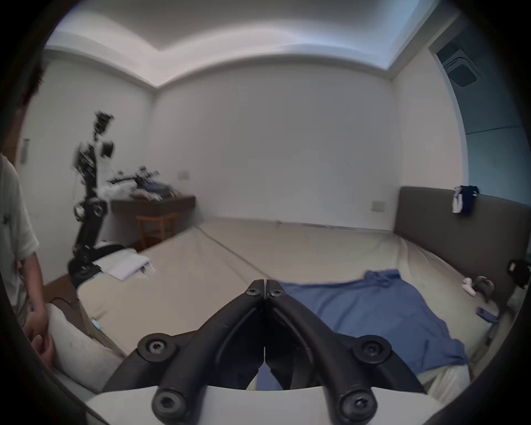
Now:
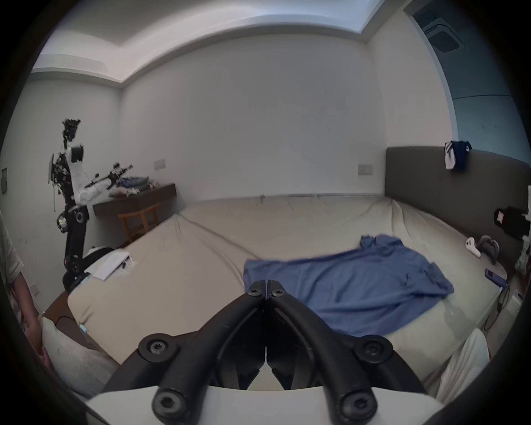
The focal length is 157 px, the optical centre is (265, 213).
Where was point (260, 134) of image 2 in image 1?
[283, 162]
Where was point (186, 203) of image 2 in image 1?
[205, 217]
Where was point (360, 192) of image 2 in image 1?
[370, 227]
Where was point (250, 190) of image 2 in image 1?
[267, 214]
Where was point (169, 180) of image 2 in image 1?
[190, 192]
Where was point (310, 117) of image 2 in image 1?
[332, 152]
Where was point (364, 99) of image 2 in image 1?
[383, 137]
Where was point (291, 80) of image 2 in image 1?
[317, 114]
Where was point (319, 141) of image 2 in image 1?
[337, 176]
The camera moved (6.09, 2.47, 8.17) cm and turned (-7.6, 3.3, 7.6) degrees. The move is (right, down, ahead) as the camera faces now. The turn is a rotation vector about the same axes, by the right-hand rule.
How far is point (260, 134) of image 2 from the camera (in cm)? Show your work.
Match in image 1: (283, 162)
Lens distortion: too large to triangulate
Depth by eye ~ 133.0 cm
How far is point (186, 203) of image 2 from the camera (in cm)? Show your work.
Match in image 1: (205, 217)
Lens distortion: too large to triangulate
Depth by eye ~ 160.7 cm
